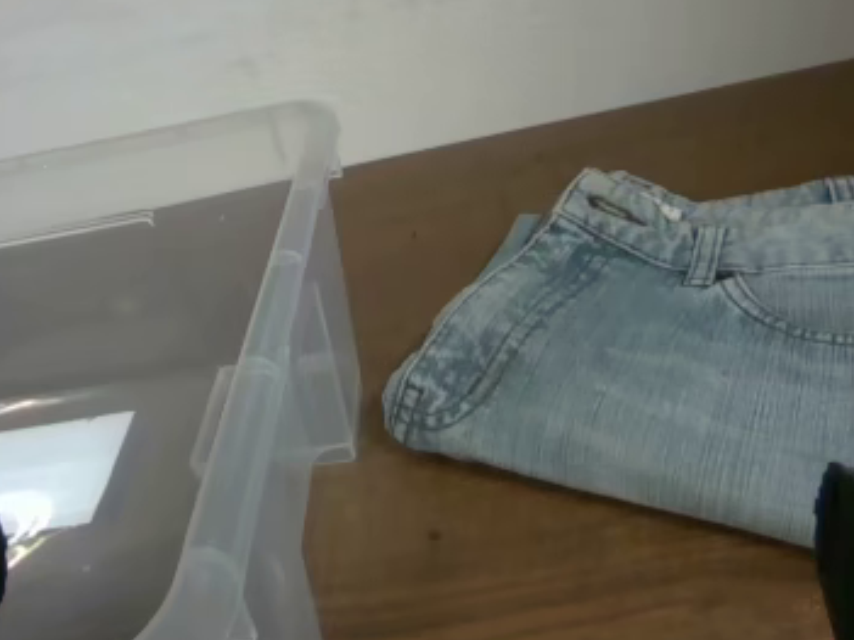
Measure how far the pocket denim at 692,349 is from the gripper's fingertips.
The distance separating the pocket denim at 692,349 from the fingertips is 245 mm.
